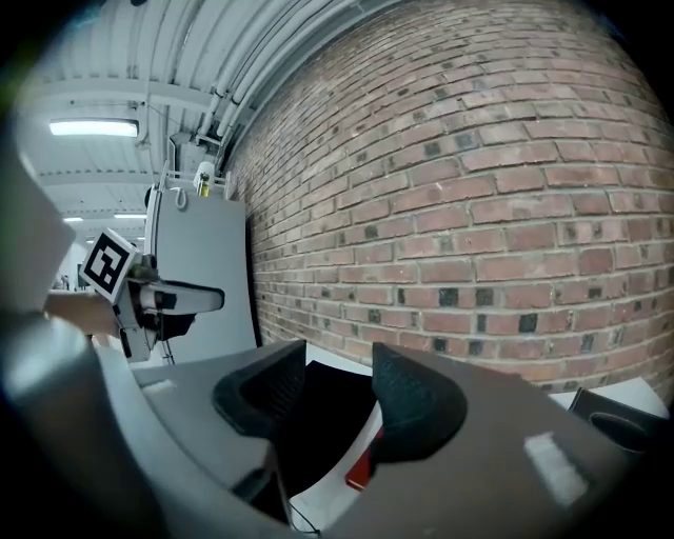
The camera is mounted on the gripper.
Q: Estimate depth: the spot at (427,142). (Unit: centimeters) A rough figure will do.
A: 30
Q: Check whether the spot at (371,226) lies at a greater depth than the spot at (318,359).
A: no
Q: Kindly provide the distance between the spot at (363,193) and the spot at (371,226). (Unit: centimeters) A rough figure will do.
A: 10
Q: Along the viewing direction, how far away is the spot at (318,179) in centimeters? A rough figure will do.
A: 54
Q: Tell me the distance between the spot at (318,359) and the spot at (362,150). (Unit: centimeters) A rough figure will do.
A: 69
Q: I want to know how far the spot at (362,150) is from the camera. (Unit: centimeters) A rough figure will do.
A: 42
